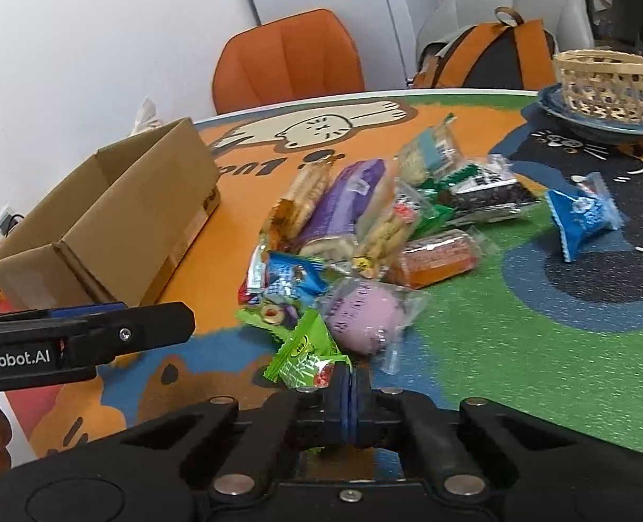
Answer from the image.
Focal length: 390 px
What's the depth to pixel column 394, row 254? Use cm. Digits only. 22.0
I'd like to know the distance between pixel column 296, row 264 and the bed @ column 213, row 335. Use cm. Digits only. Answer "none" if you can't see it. none
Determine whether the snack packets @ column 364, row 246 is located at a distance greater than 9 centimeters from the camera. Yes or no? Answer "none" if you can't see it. yes
